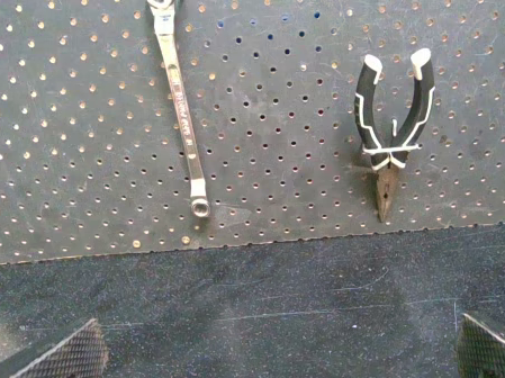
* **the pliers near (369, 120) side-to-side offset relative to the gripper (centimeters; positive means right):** 6.7
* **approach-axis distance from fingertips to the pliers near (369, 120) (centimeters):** 23.6
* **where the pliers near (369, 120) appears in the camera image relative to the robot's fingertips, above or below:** above
